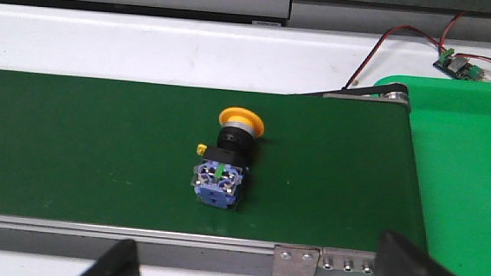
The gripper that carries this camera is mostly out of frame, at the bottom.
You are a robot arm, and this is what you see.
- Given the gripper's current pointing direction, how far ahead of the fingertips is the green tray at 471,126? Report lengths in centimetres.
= 33.8
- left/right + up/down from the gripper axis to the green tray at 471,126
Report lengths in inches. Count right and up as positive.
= (+8.8, -2.5)
